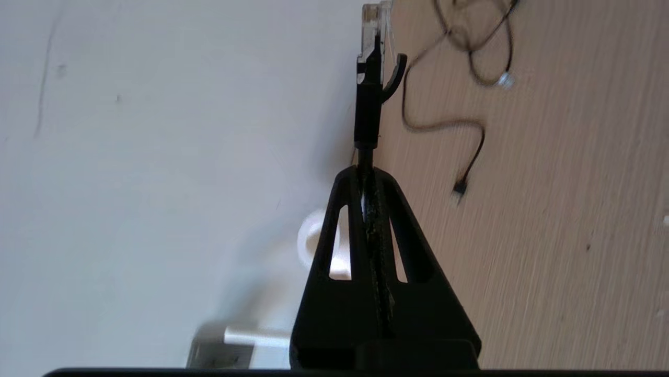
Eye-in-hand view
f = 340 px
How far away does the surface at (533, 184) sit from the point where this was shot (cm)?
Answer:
38.9 centimeters.
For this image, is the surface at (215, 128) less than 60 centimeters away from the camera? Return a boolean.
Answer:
True
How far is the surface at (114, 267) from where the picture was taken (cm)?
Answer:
35.9 centimeters.
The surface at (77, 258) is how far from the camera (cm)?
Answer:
33.8 centimeters.
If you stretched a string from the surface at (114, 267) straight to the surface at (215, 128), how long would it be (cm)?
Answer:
18.8 centimeters.
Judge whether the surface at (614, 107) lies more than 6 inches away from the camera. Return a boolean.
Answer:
True
